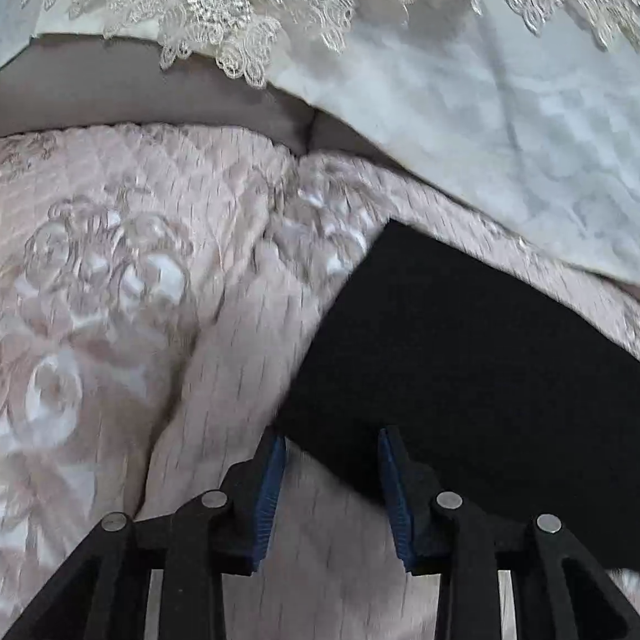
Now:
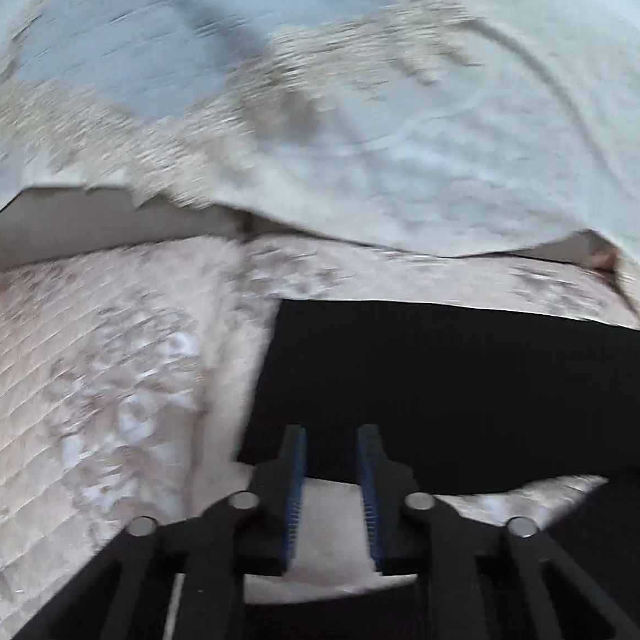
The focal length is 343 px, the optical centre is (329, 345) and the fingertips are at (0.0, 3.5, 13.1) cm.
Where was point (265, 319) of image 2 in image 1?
[304, 268]
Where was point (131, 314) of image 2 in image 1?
[97, 212]
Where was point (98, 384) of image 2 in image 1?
[11, 321]
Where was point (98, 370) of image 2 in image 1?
[19, 295]
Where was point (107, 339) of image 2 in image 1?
[49, 245]
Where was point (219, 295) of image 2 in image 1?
[240, 211]
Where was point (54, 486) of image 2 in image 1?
out of view
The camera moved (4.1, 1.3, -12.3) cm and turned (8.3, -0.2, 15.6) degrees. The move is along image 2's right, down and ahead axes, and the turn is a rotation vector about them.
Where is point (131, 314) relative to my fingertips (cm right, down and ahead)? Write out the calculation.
Match in image 1: (97, 212)
Lens distortion: too large to triangulate
Depth ≈ 29.1 cm
Right of the camera ≈ -19.2 cm
Down from the camera ≈ -3.1 cm
Offset = (right, down, depth) − fingertips = (-19.2, -3.1, 29.1) − (0.0, 3.5, 13.1) = (-19.2, -6.6, 16.0) cm
Between the fingers? no
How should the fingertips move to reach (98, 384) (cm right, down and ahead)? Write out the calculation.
Match in image 1: (11, 321)
Lens distortion: too large to triangulate
Depth ≈ 23.0 cm
Right of the camera ≈ -18.7 cm
Down from the camera ≈ 3.1 cm
Offset = (right, down, depth) − fingertips = (-18.7, 3.1, 23.0) − (0.0, 3.5, 13.1) = (-18.7, -0.4, 9.9) cm
Between the fingers? no
